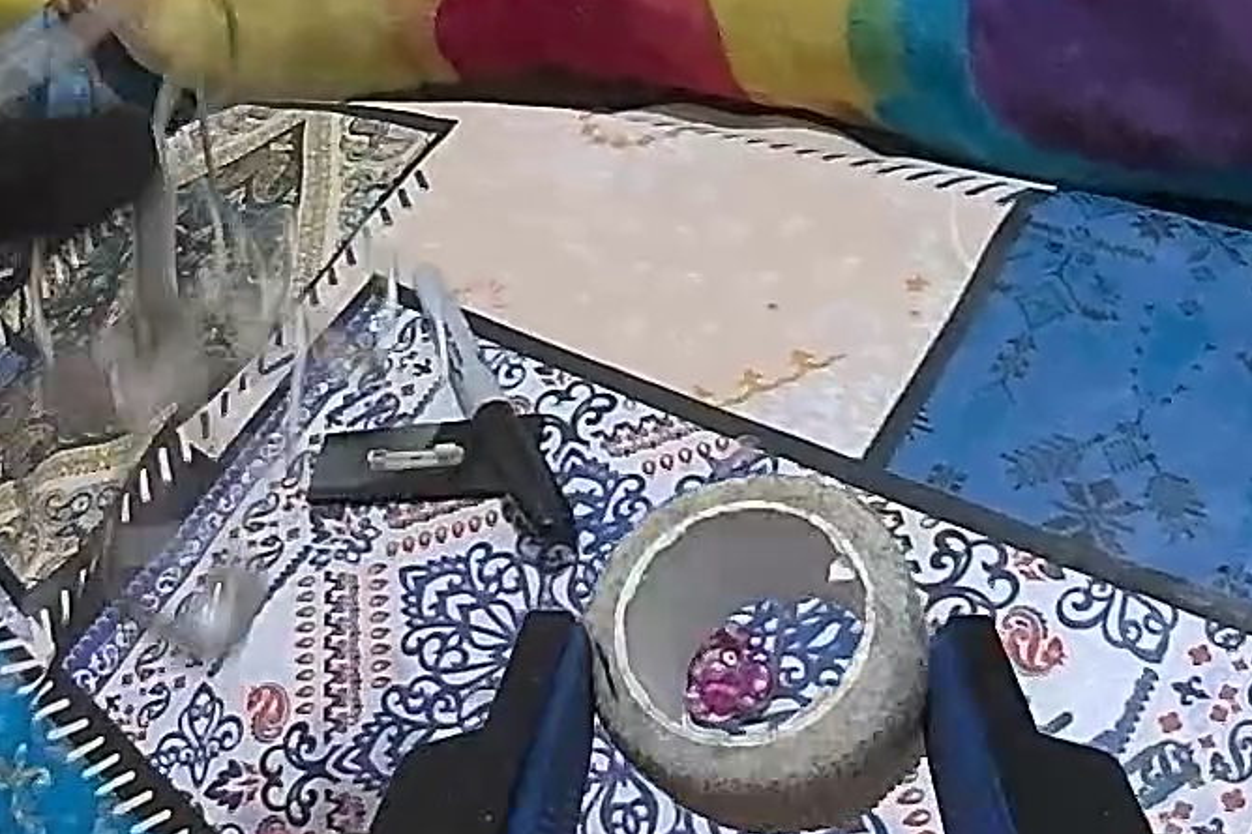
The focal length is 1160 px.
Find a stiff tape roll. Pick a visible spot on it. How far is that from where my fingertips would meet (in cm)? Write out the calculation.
Where the fingertips would meet: at (752, 687), depth ~ 12.9 cm
Stiff tape roll: at (773, 536), depth ~ 12.8 cm
Forward = object depth - fingertip depth = 12.8 - 12.9 = -0.1 cm
Right of the fingertips ~ 0.2 cm
Down from the fingertips ~ -1.8 cm
Total distance = sqrt(forward**2 + right**2 + down**2) = sqrt((-0.1)**2 + 0.2**2 + (-1.8)**2) = 1.8 cm
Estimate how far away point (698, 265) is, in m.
0.354
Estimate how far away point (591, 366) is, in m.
0.338
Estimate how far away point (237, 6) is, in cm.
54.8
